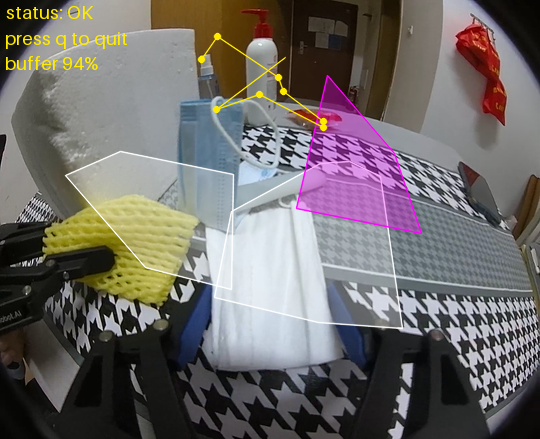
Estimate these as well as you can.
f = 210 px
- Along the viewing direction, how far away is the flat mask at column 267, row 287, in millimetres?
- 119 millimeters
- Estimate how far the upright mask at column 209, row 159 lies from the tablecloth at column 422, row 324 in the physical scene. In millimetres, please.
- 180 millimeters
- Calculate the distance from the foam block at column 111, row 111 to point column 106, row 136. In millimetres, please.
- 18 millimeters
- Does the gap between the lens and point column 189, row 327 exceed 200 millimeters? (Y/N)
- N
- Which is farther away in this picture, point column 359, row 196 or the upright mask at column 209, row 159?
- point column 359, row 196
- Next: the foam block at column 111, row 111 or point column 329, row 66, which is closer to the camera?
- the foam block at column 111, row 111
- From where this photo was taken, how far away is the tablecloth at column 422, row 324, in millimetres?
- 104 millimeters
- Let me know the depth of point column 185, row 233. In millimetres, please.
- 124 millimeters
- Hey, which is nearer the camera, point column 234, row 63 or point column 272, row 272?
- point column 272, row 272
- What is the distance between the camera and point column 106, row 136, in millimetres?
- 98 millimeters
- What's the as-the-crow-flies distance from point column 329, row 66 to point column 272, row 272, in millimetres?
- 3833 millimeters
